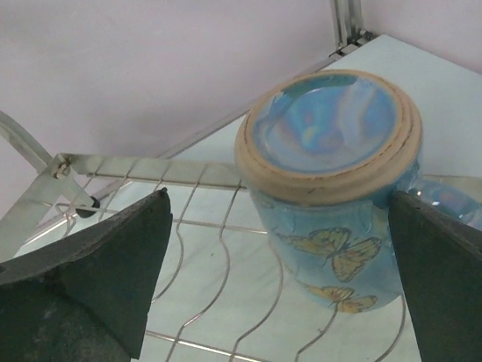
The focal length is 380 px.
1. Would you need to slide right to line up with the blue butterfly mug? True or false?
True.
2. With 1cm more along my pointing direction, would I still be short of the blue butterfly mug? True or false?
True.
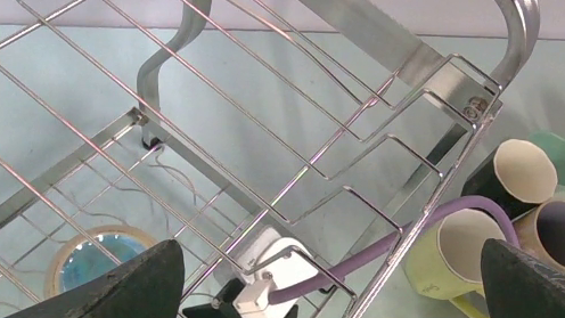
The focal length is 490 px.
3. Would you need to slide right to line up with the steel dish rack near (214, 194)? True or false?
False.
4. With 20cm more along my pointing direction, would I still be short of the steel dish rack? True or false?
True.
